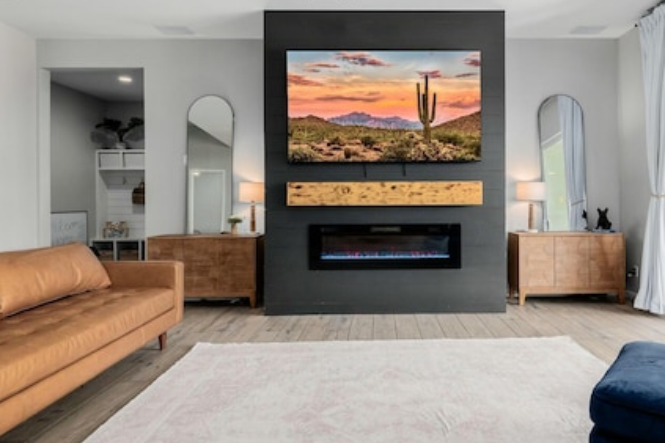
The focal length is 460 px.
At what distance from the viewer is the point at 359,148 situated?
430 cm

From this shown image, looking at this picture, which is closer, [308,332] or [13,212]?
[308,332]

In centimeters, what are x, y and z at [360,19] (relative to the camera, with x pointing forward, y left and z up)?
(427, -29, 193)

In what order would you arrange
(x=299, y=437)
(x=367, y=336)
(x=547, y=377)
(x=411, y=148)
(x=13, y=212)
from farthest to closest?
1. (x=13, y=212)
2. (x=411, y=148)
3. (x=367, y=336)
4. (x=547, y=377)
5. (x=299, y=437)

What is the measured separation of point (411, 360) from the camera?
9.73ft

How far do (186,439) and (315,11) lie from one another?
3703 millimetres

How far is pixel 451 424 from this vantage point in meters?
2.07

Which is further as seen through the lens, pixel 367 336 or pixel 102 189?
pixel 102 189

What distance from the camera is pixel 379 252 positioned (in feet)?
14.5

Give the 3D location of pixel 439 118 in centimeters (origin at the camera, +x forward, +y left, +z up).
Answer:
(420, -103, 98)

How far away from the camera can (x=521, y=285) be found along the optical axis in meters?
4.44

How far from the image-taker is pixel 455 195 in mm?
4166

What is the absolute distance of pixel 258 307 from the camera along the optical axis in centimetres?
484

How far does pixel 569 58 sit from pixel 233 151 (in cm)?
398

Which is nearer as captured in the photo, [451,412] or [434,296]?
[451,412]

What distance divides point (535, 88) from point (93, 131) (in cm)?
655

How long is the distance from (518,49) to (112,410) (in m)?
4.96

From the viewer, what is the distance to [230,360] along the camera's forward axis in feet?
10.3

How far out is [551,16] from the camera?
13.8 ft

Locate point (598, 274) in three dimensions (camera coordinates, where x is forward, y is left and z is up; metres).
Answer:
(4.36, -2.71, -0.54)

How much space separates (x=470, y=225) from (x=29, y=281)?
3.38 m

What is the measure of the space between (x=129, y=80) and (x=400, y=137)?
14.0 ft

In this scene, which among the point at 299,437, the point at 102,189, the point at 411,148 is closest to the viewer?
the point at 299,437
